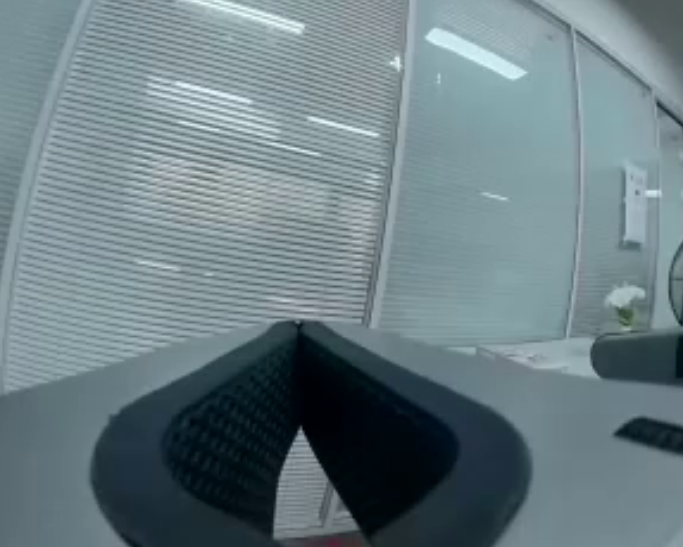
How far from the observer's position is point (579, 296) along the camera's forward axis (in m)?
1.509

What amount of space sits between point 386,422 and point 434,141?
112.6 centimetres

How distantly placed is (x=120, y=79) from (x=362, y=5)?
77.3 centimetres

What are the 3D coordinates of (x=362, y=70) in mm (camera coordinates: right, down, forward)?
(75, -596, 949)

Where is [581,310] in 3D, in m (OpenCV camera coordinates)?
(1.059, 0.220, 1.531)

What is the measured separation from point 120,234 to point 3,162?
1.167 ft

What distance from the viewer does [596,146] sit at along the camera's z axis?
147.2 centimetres

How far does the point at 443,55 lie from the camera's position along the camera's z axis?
41.41 inches

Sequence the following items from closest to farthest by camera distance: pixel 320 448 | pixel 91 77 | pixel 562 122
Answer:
pixel 320 448, pixel 91 77, pixel 562 122

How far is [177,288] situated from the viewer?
864mm

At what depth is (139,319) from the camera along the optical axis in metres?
0.842

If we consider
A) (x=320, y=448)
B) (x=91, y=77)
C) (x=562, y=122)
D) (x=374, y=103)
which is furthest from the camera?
(x=562, y=122)

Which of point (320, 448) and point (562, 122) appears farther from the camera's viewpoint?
point (562, 122)

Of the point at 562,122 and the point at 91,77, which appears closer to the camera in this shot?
the point at 91,77

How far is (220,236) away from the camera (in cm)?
88.3

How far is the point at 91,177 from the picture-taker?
73.0cm

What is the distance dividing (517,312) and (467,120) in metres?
0.729

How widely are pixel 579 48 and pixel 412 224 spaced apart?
136.1 cm

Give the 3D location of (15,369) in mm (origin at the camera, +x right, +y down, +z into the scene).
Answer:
(-790, 308, 739)

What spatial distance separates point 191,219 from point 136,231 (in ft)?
0.454

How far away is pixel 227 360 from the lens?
8.8 centimetres

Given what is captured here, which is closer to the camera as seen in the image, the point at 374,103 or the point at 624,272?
the point at 374,103

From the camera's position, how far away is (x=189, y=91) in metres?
0.778
